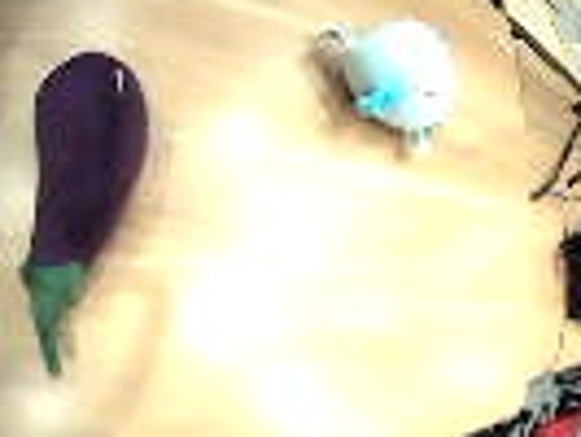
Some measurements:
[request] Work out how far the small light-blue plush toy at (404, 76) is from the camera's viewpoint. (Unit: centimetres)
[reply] 27.8
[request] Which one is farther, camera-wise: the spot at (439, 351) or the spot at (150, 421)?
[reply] spot at (439, 351)
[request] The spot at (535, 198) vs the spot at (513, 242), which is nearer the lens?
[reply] spot at (513, 242)
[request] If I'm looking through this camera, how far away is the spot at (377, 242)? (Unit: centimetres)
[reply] 33.6
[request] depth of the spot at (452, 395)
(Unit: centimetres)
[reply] 33.7
